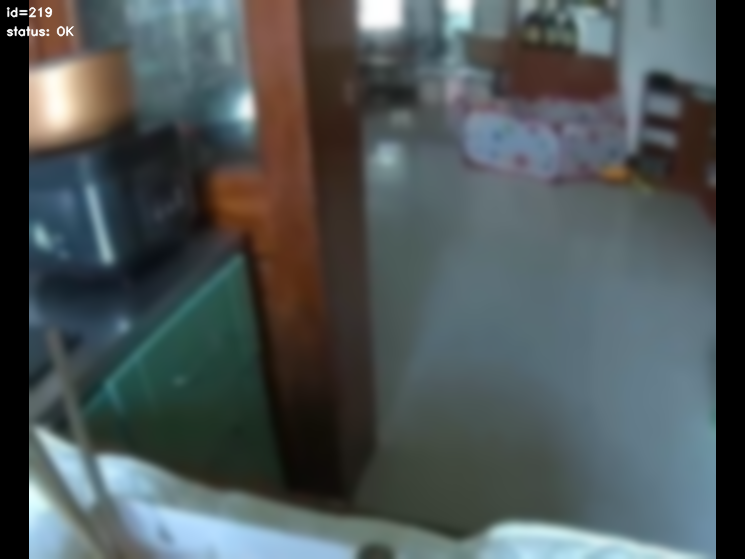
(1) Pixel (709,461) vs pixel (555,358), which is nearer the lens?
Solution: Pixel (709,461).
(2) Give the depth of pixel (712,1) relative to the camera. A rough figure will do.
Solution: 3.3m.
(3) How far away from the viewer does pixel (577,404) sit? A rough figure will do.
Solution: 1.8m.
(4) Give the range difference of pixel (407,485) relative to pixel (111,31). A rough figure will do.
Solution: 0.5m.
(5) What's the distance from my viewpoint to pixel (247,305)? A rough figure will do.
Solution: 1.1m.
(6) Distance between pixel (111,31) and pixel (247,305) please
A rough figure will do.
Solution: 0.6m.
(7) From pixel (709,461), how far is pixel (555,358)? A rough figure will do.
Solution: 0.7m.
